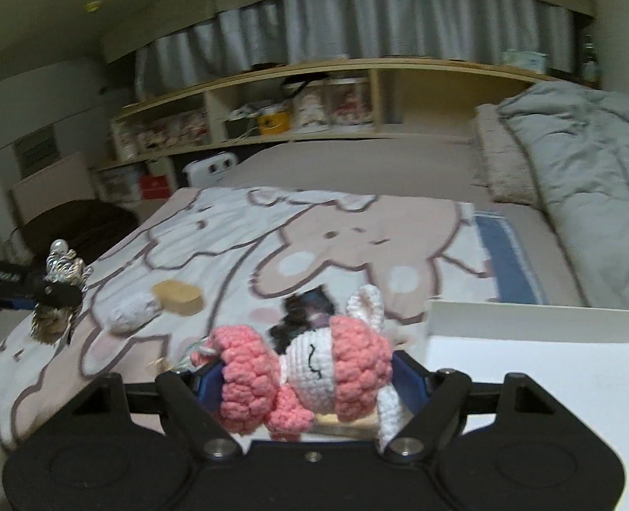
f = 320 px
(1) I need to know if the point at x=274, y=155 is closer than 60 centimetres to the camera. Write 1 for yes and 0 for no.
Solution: 0
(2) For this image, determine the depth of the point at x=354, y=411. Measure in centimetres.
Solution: 11.1 centimetres
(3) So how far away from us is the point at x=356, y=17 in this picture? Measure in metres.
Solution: 1.110 metres
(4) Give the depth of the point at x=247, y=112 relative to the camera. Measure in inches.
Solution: 52.0 inches
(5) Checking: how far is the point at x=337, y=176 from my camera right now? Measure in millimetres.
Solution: 818 millimetres
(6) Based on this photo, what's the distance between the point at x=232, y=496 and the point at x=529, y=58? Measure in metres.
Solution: 1.369 metres
